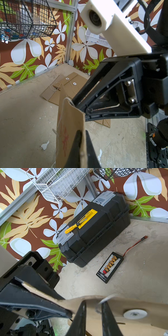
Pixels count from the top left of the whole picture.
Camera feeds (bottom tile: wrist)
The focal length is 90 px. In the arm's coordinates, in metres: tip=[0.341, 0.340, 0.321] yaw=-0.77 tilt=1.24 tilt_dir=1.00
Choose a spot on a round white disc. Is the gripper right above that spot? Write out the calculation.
Round white disc: pixel (135, 313)
Spot straight below the gripper: (93, 305)
Error right in the picture ≈ 0.032 m
Error up in the picture ≈ -0.004 m
Picture right, in the arm's axes = (cos(yaw), sin(yaw)) = (cos(-0.77), sin(-0.77)) = (0.718, -0.696)
Picture up, in the arm's axes = (-sin(yaw), cos(yaw)) = (0.696, 0.718)
Move = error right · picture right + error up · picture up = 0.032 · (0.718, -0.696) + (-0.004) · (0.696, 0.718) = (0.020, -0.025) m
New position = tip + move = (0.341, 0.340) + (0.020, -0.025) = (0.361, 0.315) m
Distance to move = √(0.020² + (-0.025)²) = 0.032 m
Lined up (within 0.02 m)? 0.032 ≥ 0.02, so no
